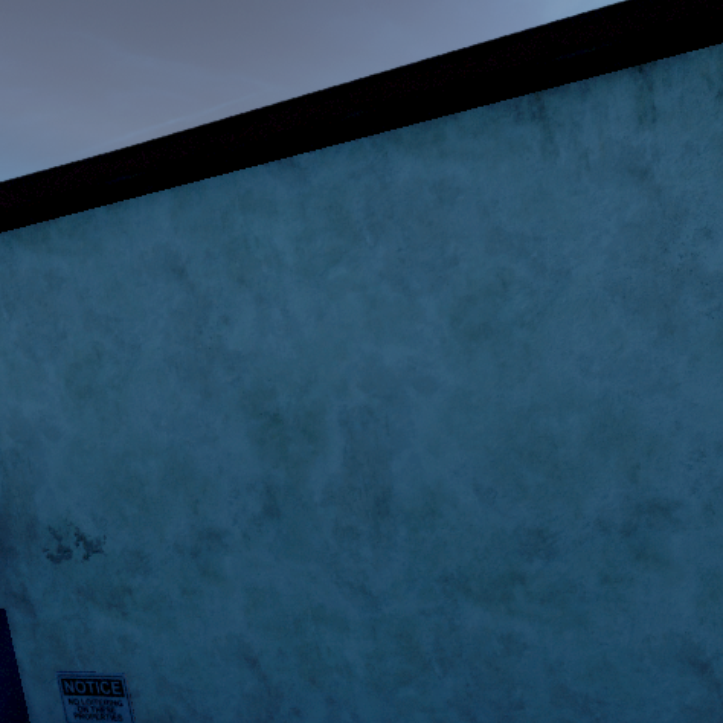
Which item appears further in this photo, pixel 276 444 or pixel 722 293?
pixel 276 444

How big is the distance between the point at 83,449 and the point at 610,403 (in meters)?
3.19

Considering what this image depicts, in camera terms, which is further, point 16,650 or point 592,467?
point 16,650

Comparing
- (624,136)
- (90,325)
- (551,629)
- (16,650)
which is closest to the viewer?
(624,136)

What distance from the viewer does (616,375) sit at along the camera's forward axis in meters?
2.55

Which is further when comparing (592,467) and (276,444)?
(276,444)

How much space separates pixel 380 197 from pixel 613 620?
256 centimetres

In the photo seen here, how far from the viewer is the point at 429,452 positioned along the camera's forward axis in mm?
2752

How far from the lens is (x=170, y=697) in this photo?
323 centimetres

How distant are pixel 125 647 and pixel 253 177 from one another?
3212 mm

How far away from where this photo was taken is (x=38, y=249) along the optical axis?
9.94 ft

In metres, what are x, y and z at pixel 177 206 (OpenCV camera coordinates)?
(-1.10, -0.93, 2.84)

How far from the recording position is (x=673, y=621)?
8.66ft

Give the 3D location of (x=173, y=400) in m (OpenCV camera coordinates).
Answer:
(-1.19, 0.24, 2.99)

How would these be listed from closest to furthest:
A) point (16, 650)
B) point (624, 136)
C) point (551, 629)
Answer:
point (624, 136) < point (551, 629) < point (16, 650)

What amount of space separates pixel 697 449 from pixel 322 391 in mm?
1916

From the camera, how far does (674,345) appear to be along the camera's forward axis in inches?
98.1

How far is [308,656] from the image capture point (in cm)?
302

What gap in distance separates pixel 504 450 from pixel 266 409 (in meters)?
1.36

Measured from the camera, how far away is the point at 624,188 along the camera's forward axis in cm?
245

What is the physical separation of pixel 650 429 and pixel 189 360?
2549mm

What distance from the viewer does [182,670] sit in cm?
319

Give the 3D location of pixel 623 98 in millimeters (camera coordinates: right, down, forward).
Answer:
(1236, -1254, 2407)
